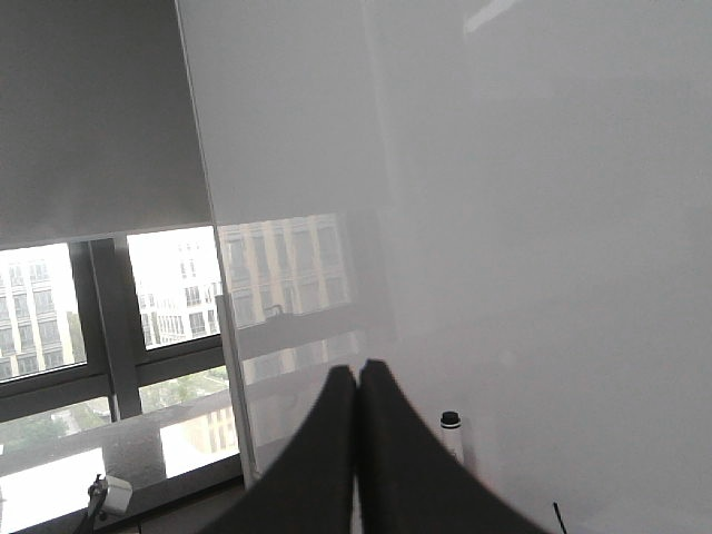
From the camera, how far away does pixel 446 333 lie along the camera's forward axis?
1.474 feet

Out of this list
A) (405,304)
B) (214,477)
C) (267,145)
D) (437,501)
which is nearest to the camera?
(437,501)

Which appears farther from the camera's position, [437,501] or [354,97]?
[354,97]

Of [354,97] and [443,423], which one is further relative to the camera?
[354,97]

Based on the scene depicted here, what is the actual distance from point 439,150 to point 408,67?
0.078 meters

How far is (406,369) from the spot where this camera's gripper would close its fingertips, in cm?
39.8

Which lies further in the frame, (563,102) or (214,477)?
(214,477)

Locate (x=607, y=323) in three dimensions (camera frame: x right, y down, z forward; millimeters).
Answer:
(146, 40, 324)

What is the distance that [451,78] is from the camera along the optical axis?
408 mm

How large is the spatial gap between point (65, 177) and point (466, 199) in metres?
1.366

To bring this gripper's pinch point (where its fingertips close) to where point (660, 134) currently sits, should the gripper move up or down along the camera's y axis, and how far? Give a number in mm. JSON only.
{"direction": "up", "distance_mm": 94}

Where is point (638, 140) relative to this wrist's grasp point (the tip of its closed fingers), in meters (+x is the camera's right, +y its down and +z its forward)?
(0.148, -0.093, 0.176)

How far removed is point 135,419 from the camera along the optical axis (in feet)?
4.423

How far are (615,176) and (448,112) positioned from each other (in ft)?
0.477

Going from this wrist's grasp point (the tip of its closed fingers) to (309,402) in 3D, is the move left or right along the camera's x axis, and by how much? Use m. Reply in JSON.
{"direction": "left", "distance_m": 0.066}

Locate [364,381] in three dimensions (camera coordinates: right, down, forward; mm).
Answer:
(1, 24, 102)

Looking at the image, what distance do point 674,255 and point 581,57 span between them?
12.4 cm

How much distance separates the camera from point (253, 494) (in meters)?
0.070

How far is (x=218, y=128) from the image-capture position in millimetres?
843

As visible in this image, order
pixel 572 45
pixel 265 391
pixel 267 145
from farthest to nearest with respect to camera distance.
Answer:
pixel 265 391, pixel 267 145, pixel 572 45

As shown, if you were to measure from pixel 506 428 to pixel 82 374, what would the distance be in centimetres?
163.9

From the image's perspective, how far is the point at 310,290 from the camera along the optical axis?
2.159 feet

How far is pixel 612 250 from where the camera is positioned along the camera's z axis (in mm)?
315

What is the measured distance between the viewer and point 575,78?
321 mm

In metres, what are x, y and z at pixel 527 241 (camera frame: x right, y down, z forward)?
(0.112, -0.009, 0.365)

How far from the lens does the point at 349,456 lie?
0.079 metres

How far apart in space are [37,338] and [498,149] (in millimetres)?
1712
